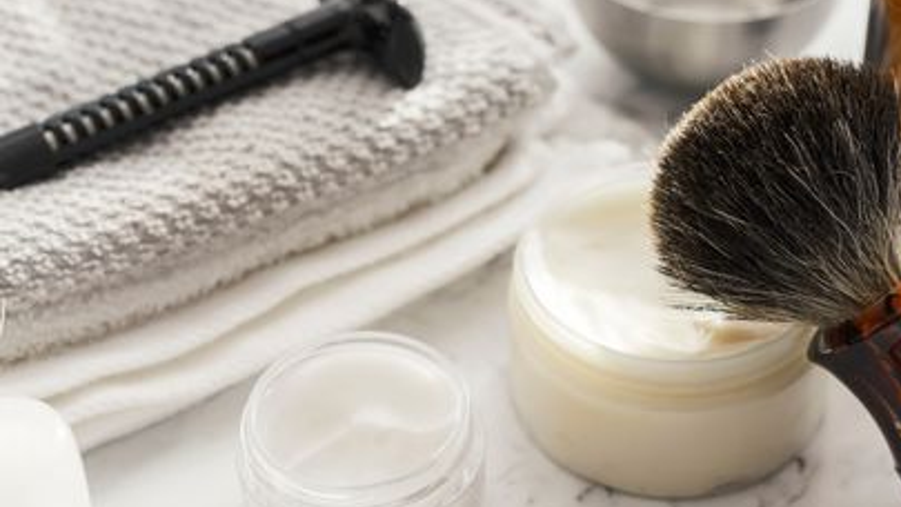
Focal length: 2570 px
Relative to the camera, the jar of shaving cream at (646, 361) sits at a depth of 543 millimetres.
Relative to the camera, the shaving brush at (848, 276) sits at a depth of 517 millimetres.
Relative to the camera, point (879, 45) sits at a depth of 584 millimetres.
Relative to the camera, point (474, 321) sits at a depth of 612 millimetres.
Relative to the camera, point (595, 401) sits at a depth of 551 millimetres.
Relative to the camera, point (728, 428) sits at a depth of 551 millimetres.
